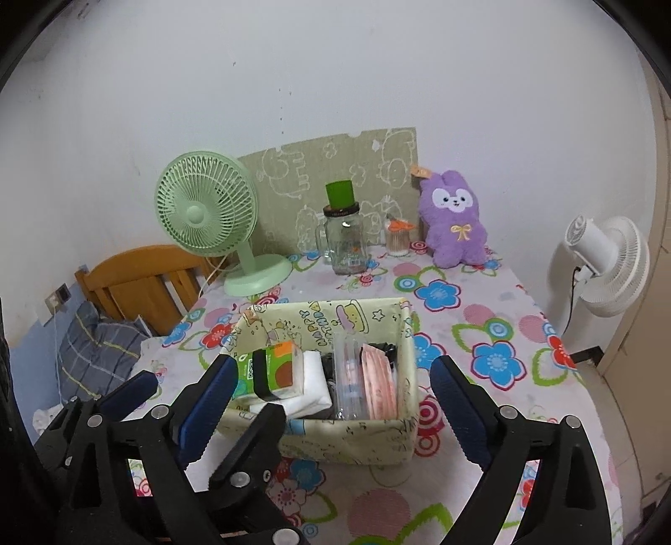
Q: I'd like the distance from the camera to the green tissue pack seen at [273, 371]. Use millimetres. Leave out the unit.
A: 234
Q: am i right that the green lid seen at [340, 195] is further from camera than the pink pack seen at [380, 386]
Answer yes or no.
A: yes
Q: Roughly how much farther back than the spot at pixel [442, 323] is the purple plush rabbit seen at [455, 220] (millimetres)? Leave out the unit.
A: 100
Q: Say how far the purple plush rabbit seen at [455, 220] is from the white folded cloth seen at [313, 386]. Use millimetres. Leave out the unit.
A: 418
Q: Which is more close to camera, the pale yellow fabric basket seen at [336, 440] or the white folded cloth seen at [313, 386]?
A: pale yellow fabric basket
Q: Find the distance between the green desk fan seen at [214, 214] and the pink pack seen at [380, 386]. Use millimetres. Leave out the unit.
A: 378
